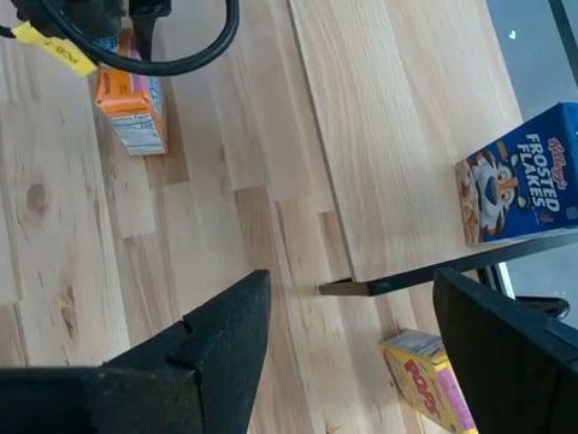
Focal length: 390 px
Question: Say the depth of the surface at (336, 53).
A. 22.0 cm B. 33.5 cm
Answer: B. 33.5 cm

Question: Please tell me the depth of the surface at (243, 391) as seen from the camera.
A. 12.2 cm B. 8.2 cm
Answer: B. 8.2 cm

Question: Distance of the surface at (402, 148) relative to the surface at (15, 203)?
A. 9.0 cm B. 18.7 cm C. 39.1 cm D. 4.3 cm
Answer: C. 39.1 cm

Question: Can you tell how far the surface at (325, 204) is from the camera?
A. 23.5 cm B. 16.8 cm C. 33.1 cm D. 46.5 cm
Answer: D. 46.5 cm

